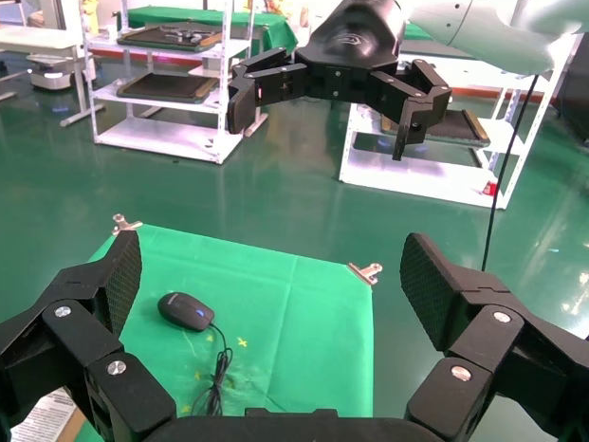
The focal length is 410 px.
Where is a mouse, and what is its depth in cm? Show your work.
Position in the image: (181, 308)
Edges: (178, 325), (192, 297)
Span in the image = sqrt((192 - 178)^2 + (325 - 297)^2) = 31 px
Actual span ≈ 5.0 cm
Depth = focal length * actual span / span in the image = 410 * 5.0 / 31 = 66.1 cm
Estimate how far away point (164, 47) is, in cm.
209.8
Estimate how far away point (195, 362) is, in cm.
63.5
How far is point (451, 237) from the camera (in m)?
2.03
